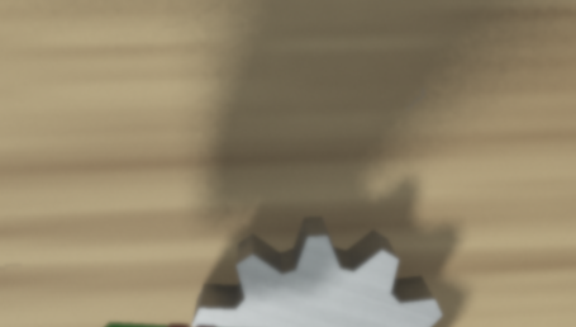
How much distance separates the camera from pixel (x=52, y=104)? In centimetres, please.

around 12.6 cm

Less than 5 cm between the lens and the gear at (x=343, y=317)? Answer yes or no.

no

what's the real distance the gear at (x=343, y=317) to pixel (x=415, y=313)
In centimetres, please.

around 0.9 cm

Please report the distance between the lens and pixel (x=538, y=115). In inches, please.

around 5.1 in

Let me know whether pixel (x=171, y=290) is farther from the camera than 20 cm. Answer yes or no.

no

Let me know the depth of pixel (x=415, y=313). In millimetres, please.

around 123 mm

